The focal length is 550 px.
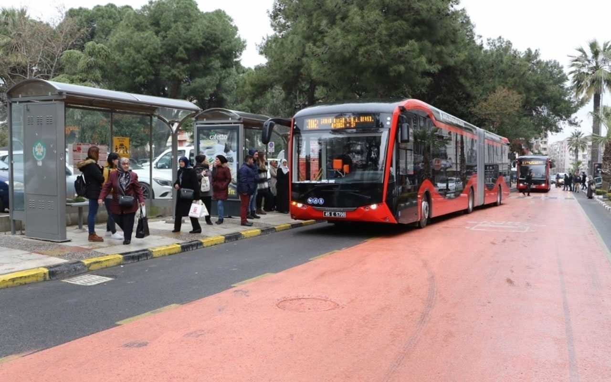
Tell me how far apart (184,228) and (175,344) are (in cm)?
819

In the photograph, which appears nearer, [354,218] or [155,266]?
[155,266]

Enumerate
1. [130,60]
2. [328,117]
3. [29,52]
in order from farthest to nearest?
[130,60] > [29,52] > [328,117]

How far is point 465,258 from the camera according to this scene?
9.81 meters

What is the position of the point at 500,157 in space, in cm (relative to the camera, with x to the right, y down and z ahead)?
(925, -160, 2622)

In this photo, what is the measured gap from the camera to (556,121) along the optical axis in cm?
4972

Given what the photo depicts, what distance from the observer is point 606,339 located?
5.43 meters

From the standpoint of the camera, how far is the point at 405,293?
7.12 m

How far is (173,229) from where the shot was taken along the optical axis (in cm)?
1248

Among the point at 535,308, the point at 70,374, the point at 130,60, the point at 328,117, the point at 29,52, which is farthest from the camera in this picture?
the point at 130,60

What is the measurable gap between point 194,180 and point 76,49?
26.9m

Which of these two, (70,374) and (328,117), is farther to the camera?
(328,117)

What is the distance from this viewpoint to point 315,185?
12.7m

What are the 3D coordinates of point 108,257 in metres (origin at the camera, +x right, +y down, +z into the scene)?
(-3.24, 1.10, 9.09)

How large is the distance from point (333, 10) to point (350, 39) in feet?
6.72

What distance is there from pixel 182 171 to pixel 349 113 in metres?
4.02

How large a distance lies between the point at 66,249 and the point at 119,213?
1111mm

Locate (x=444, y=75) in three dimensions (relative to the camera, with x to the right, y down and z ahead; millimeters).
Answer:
(7069, -5877, 28172)

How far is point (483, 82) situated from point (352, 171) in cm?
2460

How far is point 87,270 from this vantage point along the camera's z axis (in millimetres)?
8617

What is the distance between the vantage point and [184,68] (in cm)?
3362

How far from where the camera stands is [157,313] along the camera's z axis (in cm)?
622

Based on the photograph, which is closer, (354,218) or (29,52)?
(354,218)
